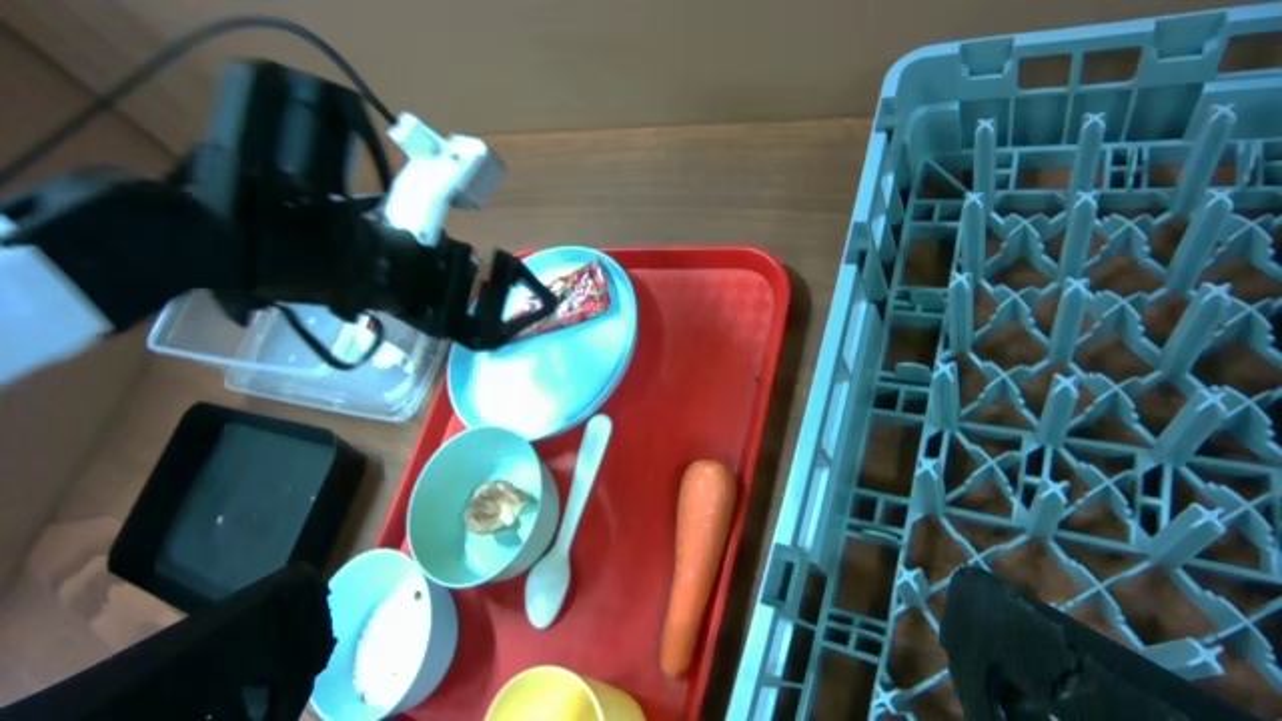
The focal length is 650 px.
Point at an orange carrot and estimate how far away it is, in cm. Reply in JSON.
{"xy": [706, 503], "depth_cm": 40.7}
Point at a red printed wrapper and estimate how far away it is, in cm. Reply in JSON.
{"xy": [581, 289], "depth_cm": 54.8}
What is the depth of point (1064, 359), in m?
0.37
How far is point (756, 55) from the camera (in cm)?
51.0
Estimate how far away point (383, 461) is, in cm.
58.9
